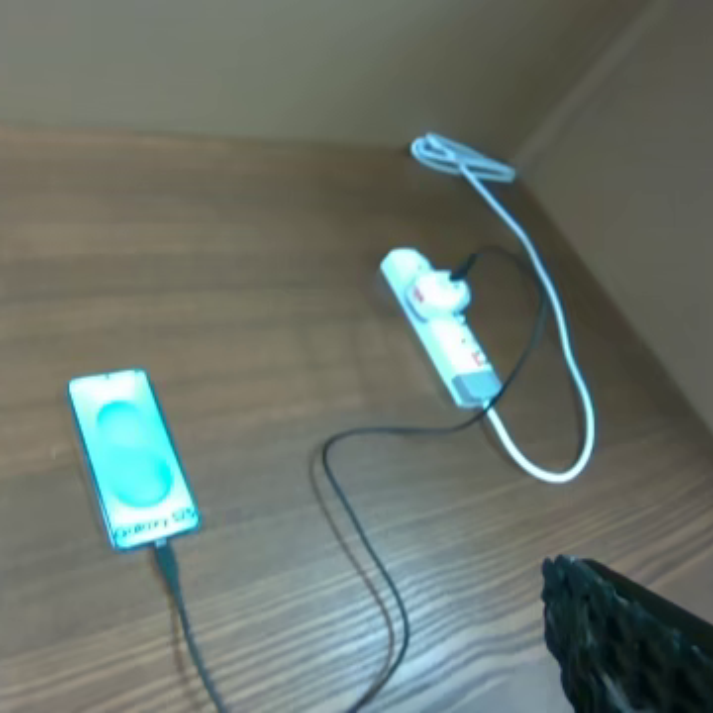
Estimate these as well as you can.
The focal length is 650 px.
* **L/R offset from the jaws to the phone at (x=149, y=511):** left by 3.4 inches
* **end effector to the phone axial:** 12.3 inches
